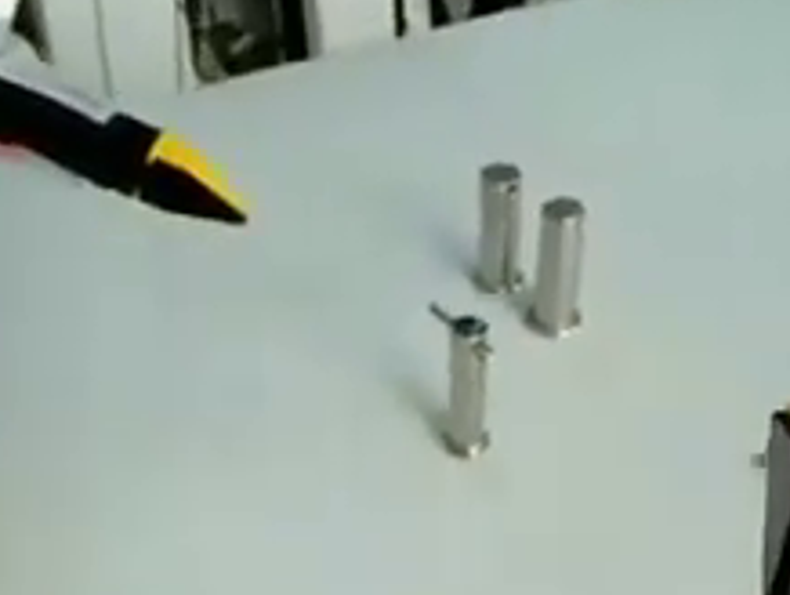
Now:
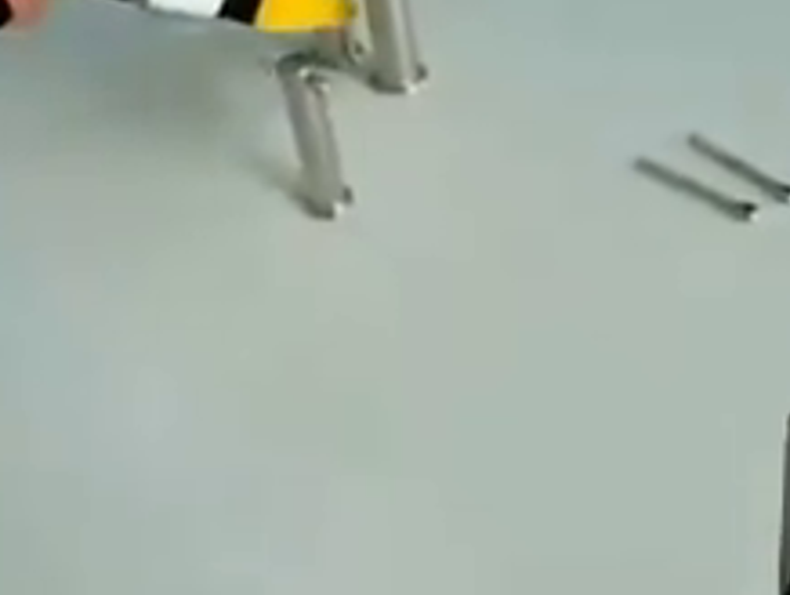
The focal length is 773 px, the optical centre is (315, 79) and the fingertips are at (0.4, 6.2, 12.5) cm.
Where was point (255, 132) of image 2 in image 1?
[409, 349]
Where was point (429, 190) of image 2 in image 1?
[563, 452]
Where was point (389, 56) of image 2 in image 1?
[549, 298]
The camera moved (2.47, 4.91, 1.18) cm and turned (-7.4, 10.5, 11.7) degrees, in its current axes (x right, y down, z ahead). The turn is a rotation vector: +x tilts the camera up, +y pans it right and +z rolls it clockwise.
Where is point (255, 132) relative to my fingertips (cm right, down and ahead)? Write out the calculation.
In image 1: (409, 349)
Lens distortion: too large to triangulate
Estimated depth ~ 33.9 cm
Right of the camera = (x - centre x) * depth / focal length = (255 - 315) * 33.9 / 773 = -2.6 cm
Down from the camera = (y - centre y) * depth / focal length = (132 - 79) * 33.9 / 773 = 2.3 cm
Offset = (right, down, depth) - fingertips = (-2.6, 2.3, 33.9) - (0.4, 6.2, 12.5) = (-3.0, -3.9, 21.4) cm
Between the fingers? no
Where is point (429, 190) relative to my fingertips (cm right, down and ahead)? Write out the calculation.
In image 1: (563, 452)
Lens distortion: too large to triangulate
Estimated depth ~ 28.2 cm
Right of the camera = (x - centre x) * depth / focal length = (429 - 315) * 28.2 / 773 = 4.2 cm
Down from the camera = (y - centre y) * depth / focal length = (190 - 79) * 28.2 / 773 = 4.0 cm
Offset = (right, down, depth) - fingertips = (4.2, 4.0, 28.2) - (0.4, 6.2, 12.5) = (3.8, -2.2, 15.7) cm
Between the fingers? no
